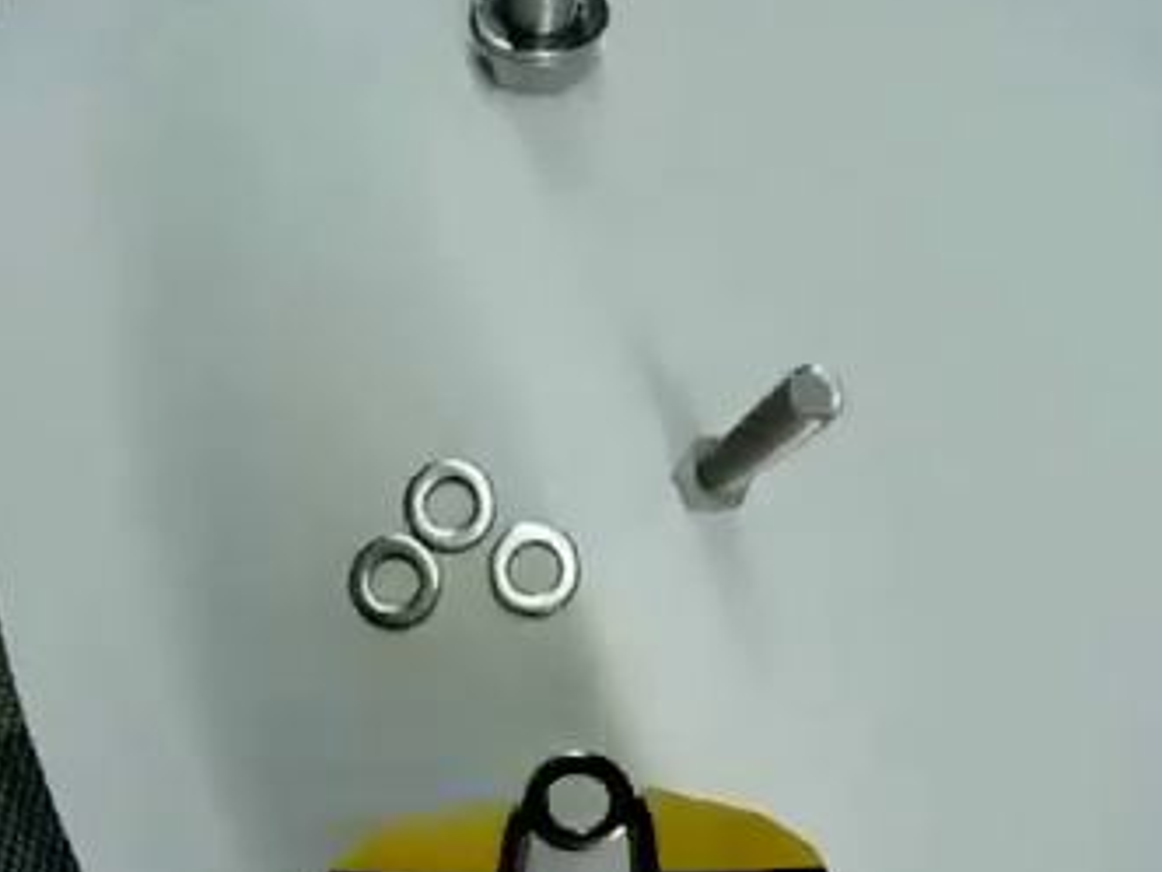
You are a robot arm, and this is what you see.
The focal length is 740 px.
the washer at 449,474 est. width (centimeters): 2.0
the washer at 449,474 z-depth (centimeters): 16.0
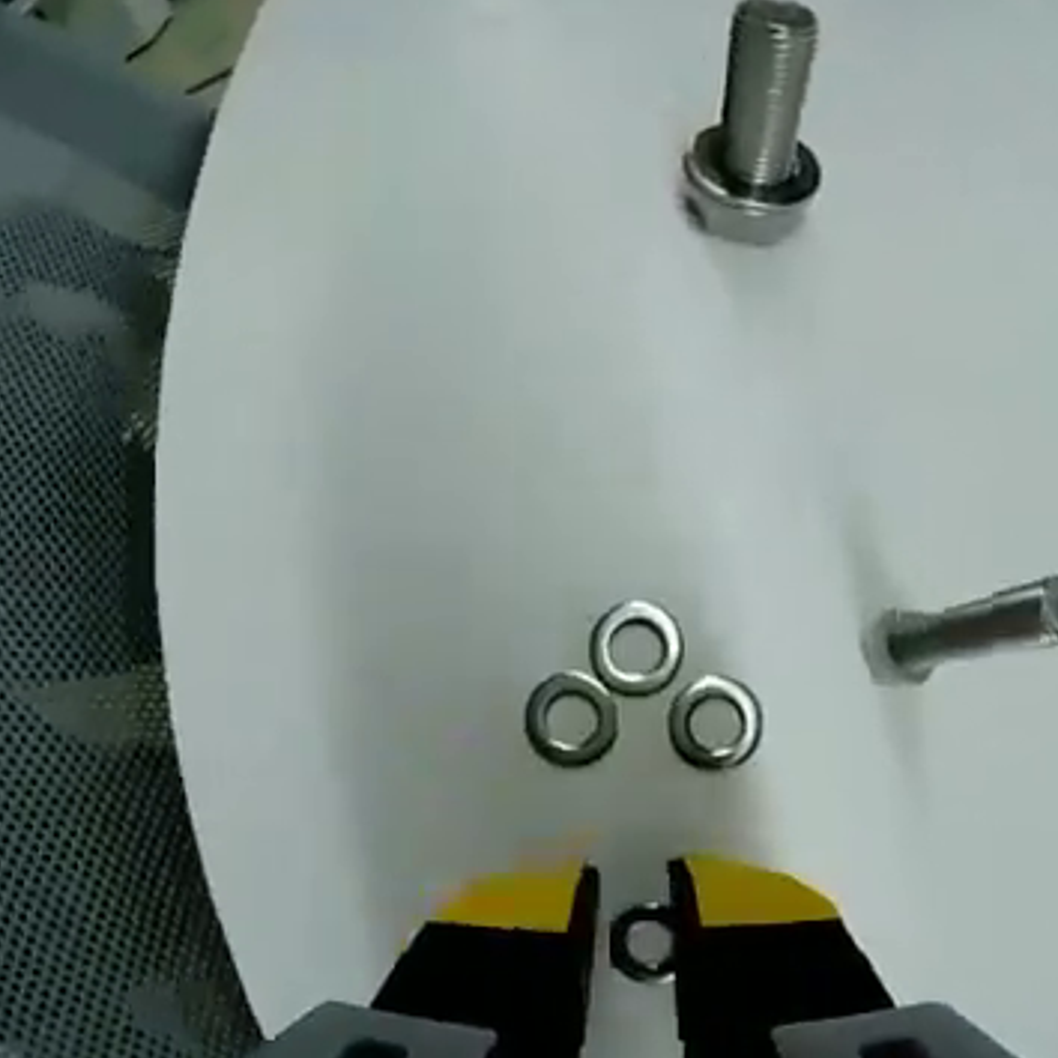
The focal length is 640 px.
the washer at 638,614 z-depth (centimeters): 13.4
